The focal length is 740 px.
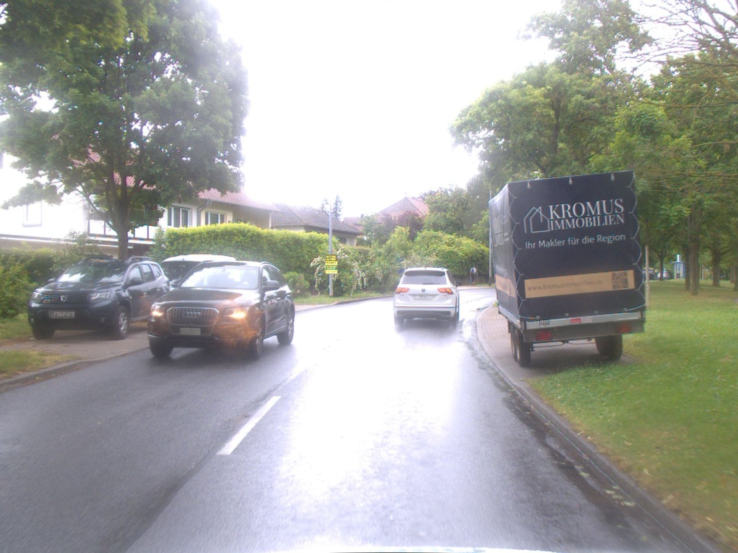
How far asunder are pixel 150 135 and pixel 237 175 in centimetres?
285

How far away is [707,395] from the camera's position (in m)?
7.89

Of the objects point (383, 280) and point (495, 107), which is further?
point (383, 280)

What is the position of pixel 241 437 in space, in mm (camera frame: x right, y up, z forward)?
(-1192, -1425, 6977)

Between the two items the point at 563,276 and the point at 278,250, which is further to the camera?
the point at 278,250

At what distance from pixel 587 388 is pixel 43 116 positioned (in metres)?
18.6

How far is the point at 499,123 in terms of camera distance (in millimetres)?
30213

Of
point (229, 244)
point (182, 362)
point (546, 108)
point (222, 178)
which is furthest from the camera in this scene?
point (229, 244)

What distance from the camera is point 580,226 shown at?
10773mm

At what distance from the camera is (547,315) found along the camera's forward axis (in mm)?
10903

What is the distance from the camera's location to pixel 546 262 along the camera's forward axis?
10867 millimetres

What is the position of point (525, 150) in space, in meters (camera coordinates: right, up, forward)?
(6.10, 4.68, 28.82)

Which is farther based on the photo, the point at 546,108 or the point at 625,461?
the point at 546,108

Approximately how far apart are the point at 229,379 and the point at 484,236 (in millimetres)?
58371

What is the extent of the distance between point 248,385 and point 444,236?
56.9 metres

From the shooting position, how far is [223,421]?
7.66 meters

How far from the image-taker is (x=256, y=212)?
56.8 meters

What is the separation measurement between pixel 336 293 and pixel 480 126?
11.8 m

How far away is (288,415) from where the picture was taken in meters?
8.02

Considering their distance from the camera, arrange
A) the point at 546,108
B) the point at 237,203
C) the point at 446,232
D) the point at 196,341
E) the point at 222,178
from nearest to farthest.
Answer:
the point at 196,341, the point at 222,178, the point at 546,108, the point at 237,203, the point at 446,232

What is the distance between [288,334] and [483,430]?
357 inches

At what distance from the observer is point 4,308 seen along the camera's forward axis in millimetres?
18533

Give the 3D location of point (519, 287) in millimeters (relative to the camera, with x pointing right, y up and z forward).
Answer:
(2244, -157, 11075)
